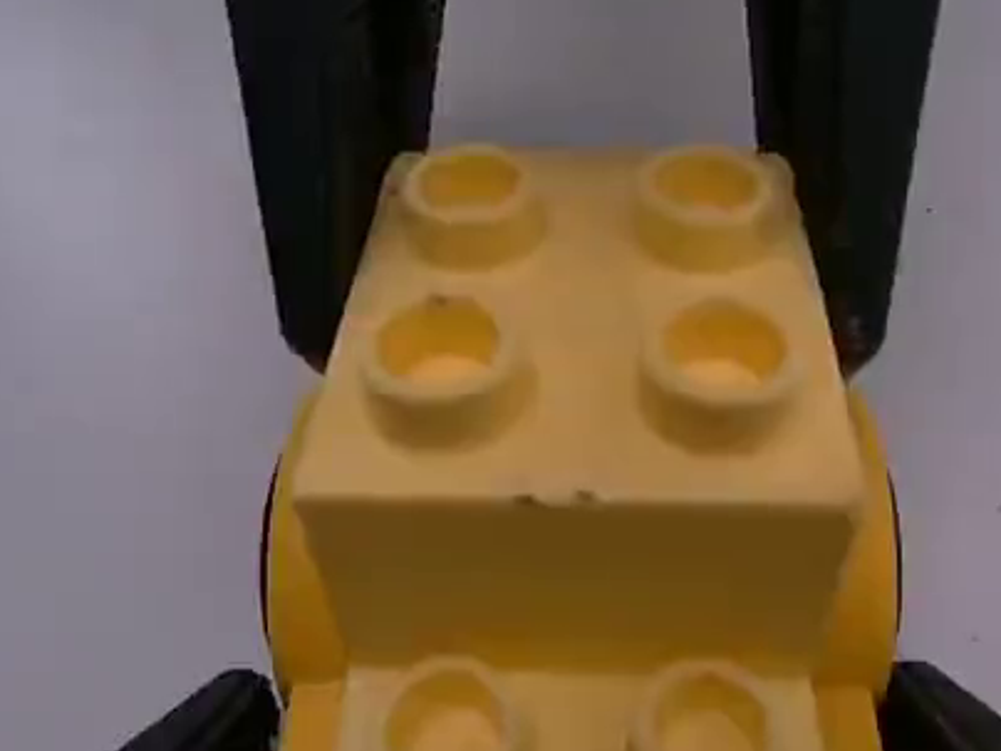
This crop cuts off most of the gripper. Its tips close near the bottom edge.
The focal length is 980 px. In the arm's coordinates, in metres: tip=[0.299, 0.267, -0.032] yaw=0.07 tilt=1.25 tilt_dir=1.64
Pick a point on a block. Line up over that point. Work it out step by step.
Block: pixel (583, 318)
Spot straight below the gripper: (580, 722)
Offset right in the picture ≈ 0.000 m
Offset up in the picture ≈ 0.007 m
Picture right, in the arm's axes = (cos(yaw), sin(yaw)) = (cos(0.07), sin(0.07)) = (0.998, 0.070)
Picture up, in the arm's axes = (-sin(yaw), cos(yaw)) = (-0.070, 0.998)
Move = offset right × picture right + offset up × picture up = 0.000 × (0.998, 0.070) + 0.007 × (-0.070, 0.998) = (0.000, 0.007) m
Target = tip + move = (0.299, 0.267) + (0.000, 0.007) = (0.299, 0.274) m
Distance to move = √(0.000² + 0.007²) = 0.007 m
Lined up before the move (within 0.02 m)? 0.007 < 0.02, so yes
